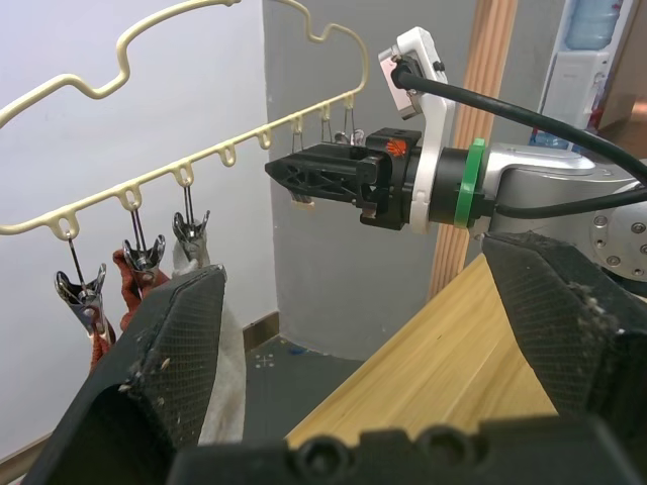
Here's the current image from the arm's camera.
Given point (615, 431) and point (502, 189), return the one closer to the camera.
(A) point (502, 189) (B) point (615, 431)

B

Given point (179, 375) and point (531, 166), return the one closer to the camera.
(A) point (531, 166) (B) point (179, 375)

B

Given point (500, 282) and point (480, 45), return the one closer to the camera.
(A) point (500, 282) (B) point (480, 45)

A

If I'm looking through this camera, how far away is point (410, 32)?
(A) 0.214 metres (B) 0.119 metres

A

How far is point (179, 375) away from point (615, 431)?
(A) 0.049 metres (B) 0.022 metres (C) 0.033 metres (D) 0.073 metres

D

